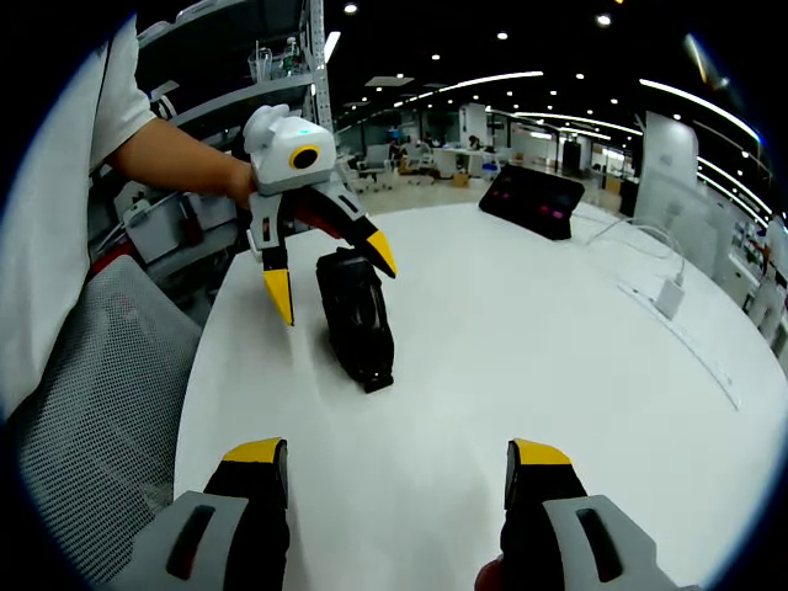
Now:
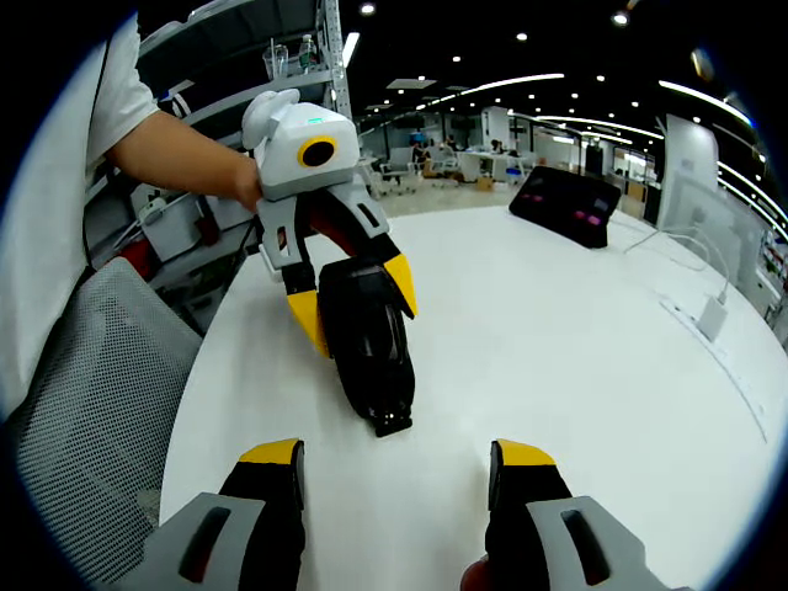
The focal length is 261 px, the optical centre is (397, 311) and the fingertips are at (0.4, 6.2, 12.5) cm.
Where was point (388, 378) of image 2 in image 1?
[375, 343]
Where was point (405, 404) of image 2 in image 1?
[390, 365]
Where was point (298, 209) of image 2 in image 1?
[282, 204]
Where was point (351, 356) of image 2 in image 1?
[344, 324]
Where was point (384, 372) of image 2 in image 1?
[370, 338]
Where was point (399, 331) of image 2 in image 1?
[381, 307]
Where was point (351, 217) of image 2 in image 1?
[334, 205]
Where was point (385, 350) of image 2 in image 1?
[371, 321]
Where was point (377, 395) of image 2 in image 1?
[366, 357]
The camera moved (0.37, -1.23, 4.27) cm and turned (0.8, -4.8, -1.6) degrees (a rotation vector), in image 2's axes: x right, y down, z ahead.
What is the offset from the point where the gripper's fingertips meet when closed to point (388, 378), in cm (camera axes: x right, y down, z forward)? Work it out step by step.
Same point in image 1: (375, 343)
Lens distortion: small
With the camera's turn undone = (375, 343) rotated by (-0.8, 4.8, 1.6) degrees = (396, 346)
Parallax in y = 346 - 378 = -32 px
Pixels from centre = 346 - 311 = 35 px
Depth = (focal length × move down - pixels from centre × move ahead) / parallax = (261 × (-1.23) - 35 × 4.27) / (-32) = (-321.03 - 149.45) / (-32) = -470.48 / (-32) = 14.7 cm
Right of the camera = (x - centre x) × depth / focal length = (388 - 397) × 14.7 / 261 = -0.5 cm
Down from the camera = (y - centre y) × depth / focal length = (378 - 311) × 14.7 / 261 = 3.8 cm
Offset = (right, down, depth) - fingertips = (-0.5, 3.8, 14.7) - (0.4, 6.2, 12.5) = (-0.9, -2.4, 2.2) cm
Between the fingers? no
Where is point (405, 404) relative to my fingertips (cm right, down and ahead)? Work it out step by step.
Same point in image 1: (390, 365)
Lens distortion: too large to triangulate
Depth ≈ 15.5 cm
Right of the camera ≈ 0.5 cm
Down from the camera ≈ 5.8 cm
Offset = (right, down, depth) - fingertips = (0.5, 5.8, 15.5) - (0.4, 6.2, 12.5) = (0.1, -0.4, 3.0) cm
Between the fingers? no
